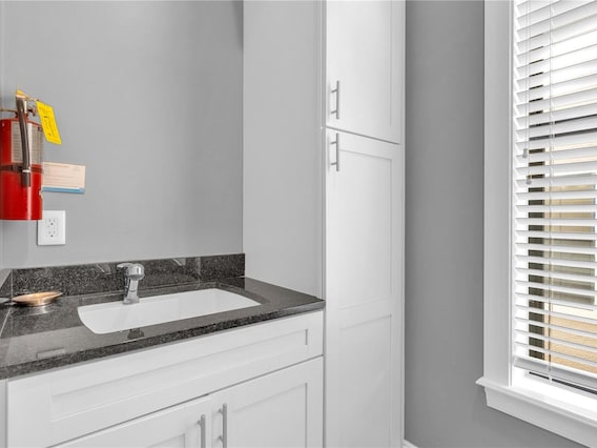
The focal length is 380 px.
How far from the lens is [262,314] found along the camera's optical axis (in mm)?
1105

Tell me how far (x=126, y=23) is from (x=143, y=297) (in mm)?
1011

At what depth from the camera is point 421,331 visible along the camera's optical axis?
1652mm

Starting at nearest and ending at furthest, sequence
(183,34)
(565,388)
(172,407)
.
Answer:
(172,407), (565,388), (183,34)

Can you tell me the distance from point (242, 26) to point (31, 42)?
819 mm

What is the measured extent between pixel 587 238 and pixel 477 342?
0.56 m

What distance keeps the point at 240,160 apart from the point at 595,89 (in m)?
1.32

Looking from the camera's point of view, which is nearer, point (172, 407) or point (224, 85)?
point (172, 407)

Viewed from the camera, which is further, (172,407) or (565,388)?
(565,388)

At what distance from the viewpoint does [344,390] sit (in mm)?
1371

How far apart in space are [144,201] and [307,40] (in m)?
0.85

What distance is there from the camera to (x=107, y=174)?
4.57 feet

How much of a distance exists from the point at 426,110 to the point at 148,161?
118 centimetres

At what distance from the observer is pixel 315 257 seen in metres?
1.32

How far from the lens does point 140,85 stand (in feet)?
4.78

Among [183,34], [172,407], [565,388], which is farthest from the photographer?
[183,34]

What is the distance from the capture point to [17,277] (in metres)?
1.22

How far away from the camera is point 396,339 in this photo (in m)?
1.62

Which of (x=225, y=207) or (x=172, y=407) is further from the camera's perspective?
(x=225, y=207)

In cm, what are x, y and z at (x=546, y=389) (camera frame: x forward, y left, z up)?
(127, -86, -57)

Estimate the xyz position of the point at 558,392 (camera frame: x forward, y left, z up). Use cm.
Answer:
(124, -88, -57)

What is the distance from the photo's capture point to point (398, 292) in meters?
1.63

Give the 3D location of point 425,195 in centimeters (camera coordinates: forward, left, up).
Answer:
(164, -56, 13)
